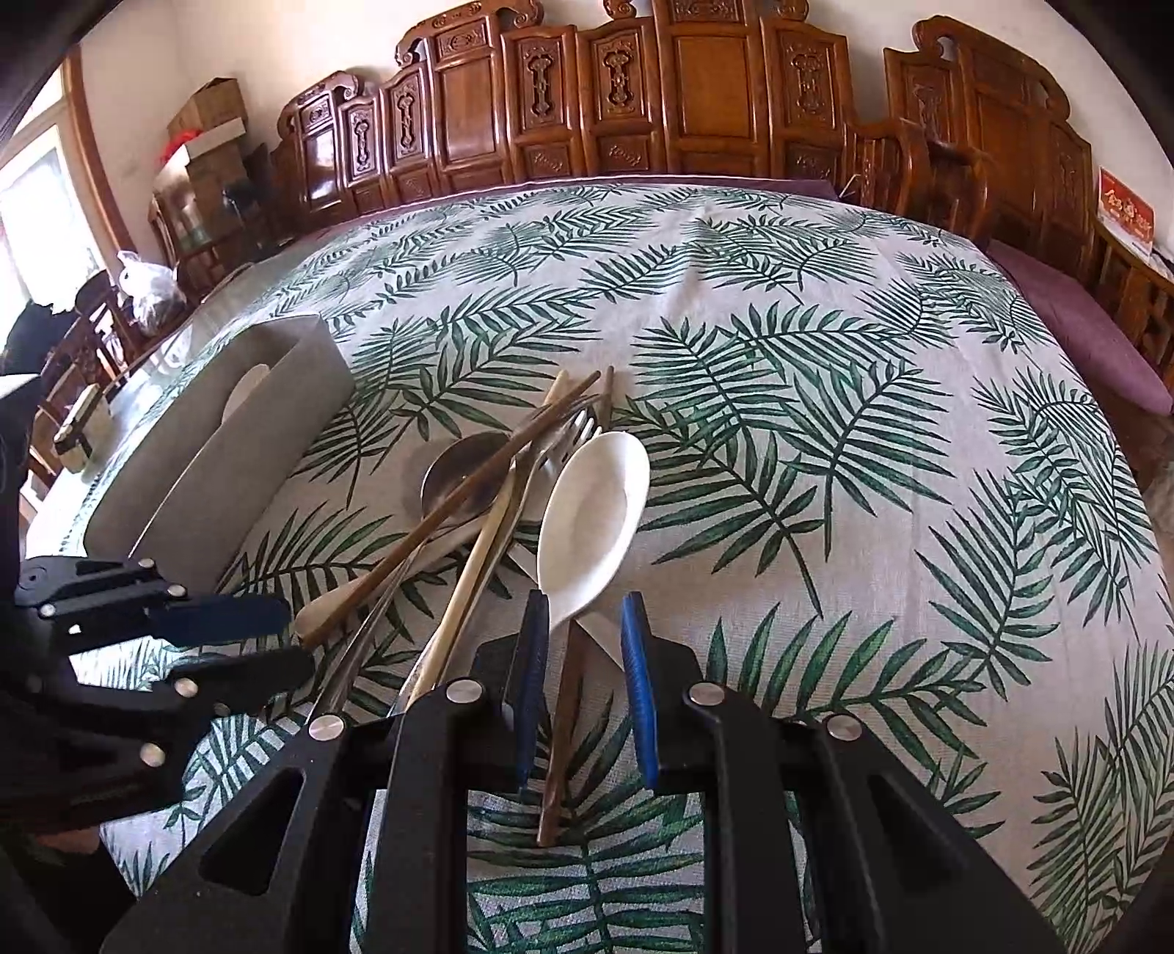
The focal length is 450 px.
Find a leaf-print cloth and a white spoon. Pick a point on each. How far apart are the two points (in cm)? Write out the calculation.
Leaf-print cloth: pixel (894, 521), depth ≈ 14.7 cm
White spoon: pixel (601, 492), depth ≈ 14.7 cm
Gap in the image plane ≈ 11.6 cm
Depth gap = 14.7 - 14.7 = 0.0 cm
Distance = √(gap in the image plane² + depth gap²) = √(11.6² + 0.0²) = 11.6 cm
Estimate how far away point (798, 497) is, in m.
0.162
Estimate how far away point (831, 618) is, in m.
0.130
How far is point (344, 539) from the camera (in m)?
0.181
